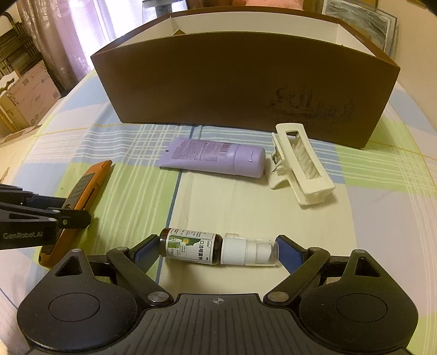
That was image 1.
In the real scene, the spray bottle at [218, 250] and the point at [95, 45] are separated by 184.6cm, point to point.
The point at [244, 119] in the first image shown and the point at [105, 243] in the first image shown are 19.9cm apart.
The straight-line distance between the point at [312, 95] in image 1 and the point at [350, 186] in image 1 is 10.0cm.
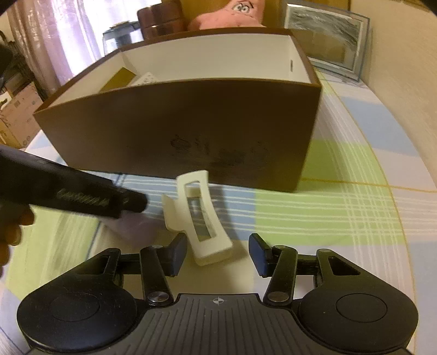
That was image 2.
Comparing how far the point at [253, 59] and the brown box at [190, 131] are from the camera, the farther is the point at [253, 59].
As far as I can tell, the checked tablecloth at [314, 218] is 18.3cm from the camera.
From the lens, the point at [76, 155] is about 23.5cm away.
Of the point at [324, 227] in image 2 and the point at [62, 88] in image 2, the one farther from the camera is the point at [62, 88] in image 2.
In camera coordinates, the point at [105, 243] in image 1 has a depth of 17.2cm.
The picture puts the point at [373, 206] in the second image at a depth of 17.9cm.
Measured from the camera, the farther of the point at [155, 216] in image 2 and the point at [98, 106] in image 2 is the point at [155, 216] in image 2.
